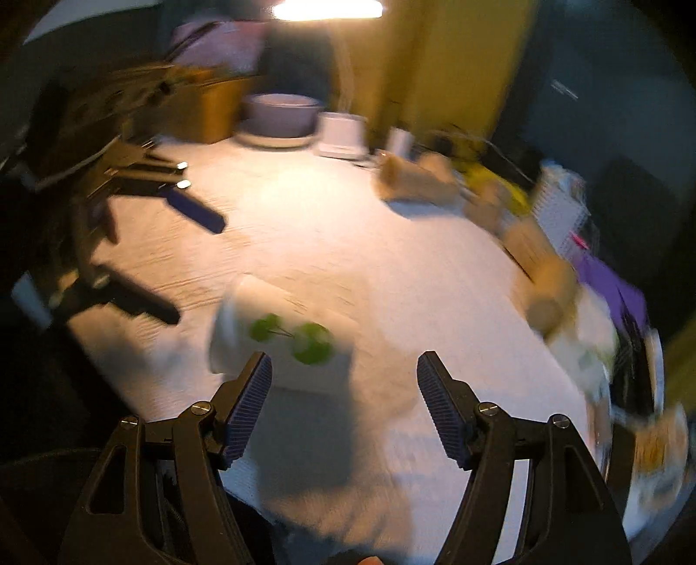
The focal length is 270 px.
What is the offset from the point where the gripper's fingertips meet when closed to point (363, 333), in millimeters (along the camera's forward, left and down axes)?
(86, -14, 3)

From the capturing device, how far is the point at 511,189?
407mm

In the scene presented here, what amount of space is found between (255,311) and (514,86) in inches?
23.55

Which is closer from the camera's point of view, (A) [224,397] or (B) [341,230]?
(A) [224,397]

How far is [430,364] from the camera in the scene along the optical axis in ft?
0.33

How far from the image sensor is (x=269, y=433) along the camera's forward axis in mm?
147

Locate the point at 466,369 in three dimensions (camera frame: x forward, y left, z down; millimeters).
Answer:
(204, -104, 73)

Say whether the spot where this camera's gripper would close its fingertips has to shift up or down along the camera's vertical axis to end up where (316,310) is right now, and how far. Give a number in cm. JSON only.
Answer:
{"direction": "up", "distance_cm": 2.2}

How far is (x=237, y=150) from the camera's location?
42.6 centimetres

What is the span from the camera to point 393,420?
0.549ft

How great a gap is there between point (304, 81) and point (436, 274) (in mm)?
510

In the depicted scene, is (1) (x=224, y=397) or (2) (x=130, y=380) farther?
(2) (x=130, y=380)

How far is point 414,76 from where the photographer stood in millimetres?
379

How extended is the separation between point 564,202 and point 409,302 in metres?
0.37

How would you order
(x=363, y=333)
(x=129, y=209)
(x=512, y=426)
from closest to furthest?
(x=512, y=426), (x=363, y=333), (x=129, y=209)

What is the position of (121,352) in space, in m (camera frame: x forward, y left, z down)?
(0.153, 0.178, 0.054)

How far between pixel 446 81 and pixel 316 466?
0.57 m

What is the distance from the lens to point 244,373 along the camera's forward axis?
97mm

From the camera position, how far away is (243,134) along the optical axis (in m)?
0.44

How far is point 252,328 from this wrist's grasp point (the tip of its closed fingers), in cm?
5.1

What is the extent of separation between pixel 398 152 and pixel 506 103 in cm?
26.5

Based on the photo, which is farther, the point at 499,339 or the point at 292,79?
the point at 292,79

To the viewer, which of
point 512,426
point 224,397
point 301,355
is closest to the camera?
point 512,426

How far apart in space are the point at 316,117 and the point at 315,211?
0.910ft

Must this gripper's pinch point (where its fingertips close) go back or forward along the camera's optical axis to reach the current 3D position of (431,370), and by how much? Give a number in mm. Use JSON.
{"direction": "back", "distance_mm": 32}

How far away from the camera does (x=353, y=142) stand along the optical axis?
1.605 ft

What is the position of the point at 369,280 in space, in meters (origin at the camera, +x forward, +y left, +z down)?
(0.260, -0.024, -0.004)
